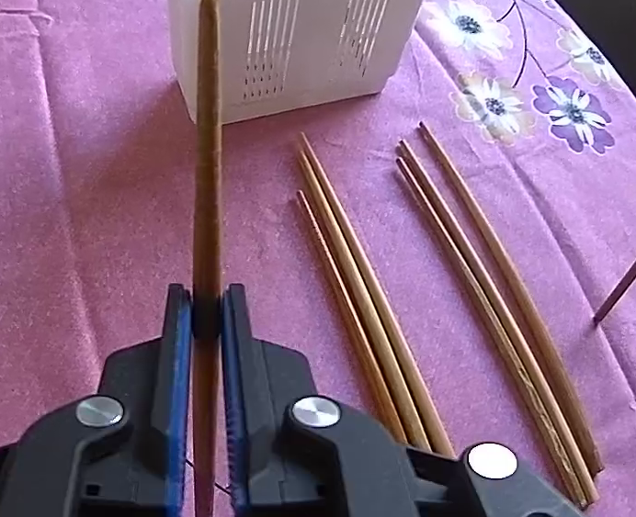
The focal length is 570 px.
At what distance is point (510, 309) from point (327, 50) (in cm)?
17.6

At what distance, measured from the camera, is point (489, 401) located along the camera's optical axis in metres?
0.281

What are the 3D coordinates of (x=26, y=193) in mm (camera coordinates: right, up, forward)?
(-160, 33, 282)

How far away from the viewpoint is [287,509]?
2.88 inches

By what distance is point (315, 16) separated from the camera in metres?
0.265

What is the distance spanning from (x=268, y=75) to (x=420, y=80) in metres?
0.125

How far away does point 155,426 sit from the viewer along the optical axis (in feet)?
0.265

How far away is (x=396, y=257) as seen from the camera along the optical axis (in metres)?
0.307

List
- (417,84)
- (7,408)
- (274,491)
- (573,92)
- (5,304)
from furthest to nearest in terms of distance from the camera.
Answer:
1. (573,92)
2. (417,84)
3. (5,304)
4. (7,408)
5. (274,491)

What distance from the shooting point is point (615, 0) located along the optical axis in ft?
2.241

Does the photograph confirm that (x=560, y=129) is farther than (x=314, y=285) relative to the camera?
Yes

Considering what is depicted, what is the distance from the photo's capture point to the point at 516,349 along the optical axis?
0.293 metres

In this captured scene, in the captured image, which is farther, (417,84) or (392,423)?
(417,84)

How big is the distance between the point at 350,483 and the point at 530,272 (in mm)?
276

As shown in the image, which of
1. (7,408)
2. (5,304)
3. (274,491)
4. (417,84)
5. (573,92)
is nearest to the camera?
(274,491)

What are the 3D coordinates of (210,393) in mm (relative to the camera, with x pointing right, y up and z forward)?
(-24, -32, 128)

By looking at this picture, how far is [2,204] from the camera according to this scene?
0.276 metres

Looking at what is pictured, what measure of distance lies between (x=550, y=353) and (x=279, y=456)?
255mm

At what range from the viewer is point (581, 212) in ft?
1.134

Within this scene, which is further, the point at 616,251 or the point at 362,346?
the point at 616,251

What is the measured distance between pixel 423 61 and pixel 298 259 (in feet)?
0.596

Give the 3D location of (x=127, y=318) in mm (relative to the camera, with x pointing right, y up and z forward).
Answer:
(-92, -31, 265)

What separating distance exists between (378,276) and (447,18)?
23.2cm
